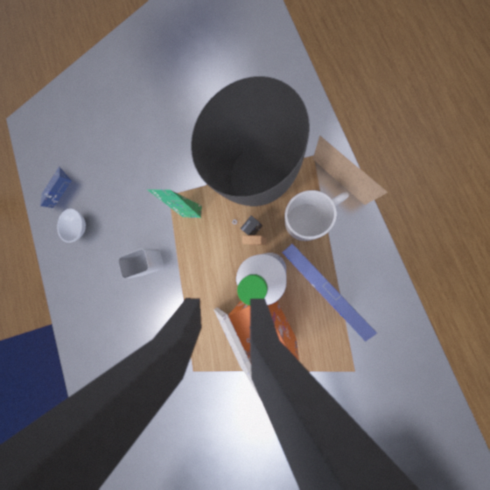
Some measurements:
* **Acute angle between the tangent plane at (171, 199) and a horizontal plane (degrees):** 76°
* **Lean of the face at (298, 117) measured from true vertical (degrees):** 3°
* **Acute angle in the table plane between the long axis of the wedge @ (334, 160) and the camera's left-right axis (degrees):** 47°
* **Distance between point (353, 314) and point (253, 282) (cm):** 17.2 cm
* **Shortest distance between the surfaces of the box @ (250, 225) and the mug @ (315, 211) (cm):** 4.7 cm
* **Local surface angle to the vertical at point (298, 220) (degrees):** 90°
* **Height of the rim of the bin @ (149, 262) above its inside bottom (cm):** 4.6 cm
